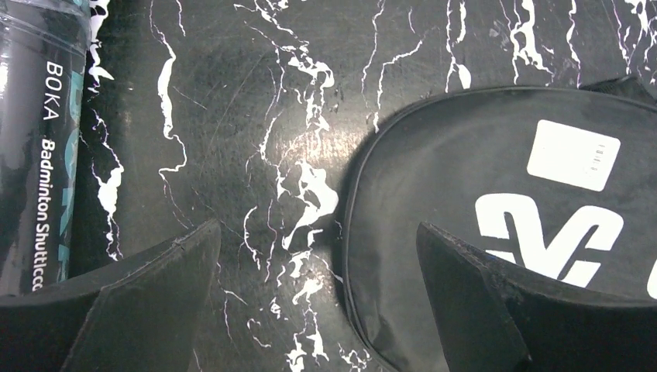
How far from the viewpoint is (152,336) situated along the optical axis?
0.301 feet

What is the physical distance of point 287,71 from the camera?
21.5cm

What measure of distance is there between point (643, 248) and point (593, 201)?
57 mm

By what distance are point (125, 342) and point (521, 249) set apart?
225 millimetres

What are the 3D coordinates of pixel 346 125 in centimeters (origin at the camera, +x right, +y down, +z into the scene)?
(1.6, -4.2, 22.2)

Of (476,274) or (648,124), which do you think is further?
(648,124)

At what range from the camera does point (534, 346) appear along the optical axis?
0.07 m

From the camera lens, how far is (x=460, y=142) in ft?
0.67

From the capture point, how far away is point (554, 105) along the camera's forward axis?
21.2 centimetres

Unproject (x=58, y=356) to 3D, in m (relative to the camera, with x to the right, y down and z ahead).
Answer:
(-0.048, 0.030, 0.060)

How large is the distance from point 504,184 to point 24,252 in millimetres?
259

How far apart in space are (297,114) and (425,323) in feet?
0.51

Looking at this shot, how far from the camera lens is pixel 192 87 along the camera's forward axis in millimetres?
206

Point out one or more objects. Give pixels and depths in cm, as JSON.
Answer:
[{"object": "dark tube", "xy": [35, 139], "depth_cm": 14.9}]

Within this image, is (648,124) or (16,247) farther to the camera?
(648,124)

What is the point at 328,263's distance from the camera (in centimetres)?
22.4

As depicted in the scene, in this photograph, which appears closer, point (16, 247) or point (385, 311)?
point (16, 247)

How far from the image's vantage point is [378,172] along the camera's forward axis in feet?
0.66
